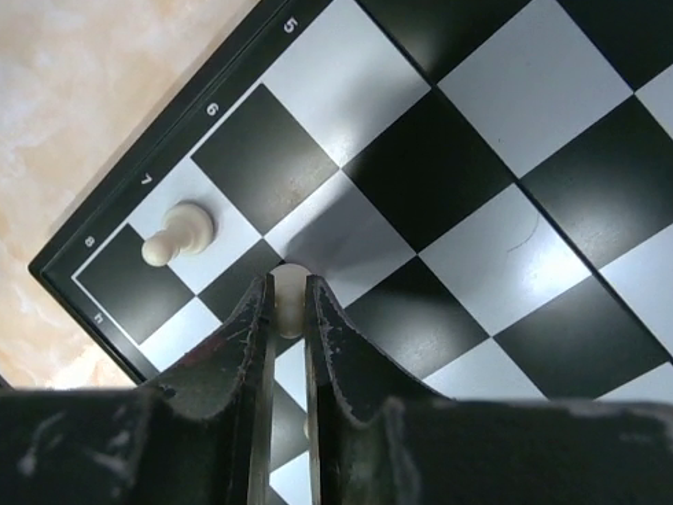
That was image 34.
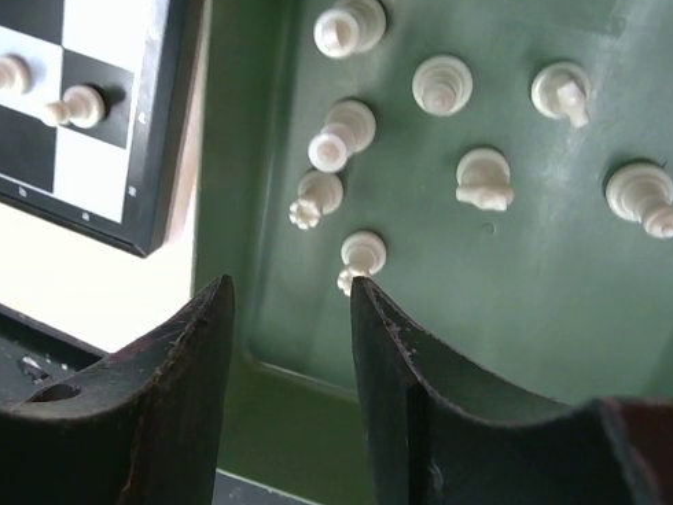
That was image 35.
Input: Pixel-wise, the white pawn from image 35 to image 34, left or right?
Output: right
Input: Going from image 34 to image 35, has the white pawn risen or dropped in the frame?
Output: risen
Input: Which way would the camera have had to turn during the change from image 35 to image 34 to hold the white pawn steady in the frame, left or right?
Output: right
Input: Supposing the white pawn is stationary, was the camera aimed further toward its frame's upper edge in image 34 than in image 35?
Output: yes
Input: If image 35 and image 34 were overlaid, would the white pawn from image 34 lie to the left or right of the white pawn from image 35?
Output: right
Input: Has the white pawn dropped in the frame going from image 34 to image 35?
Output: no
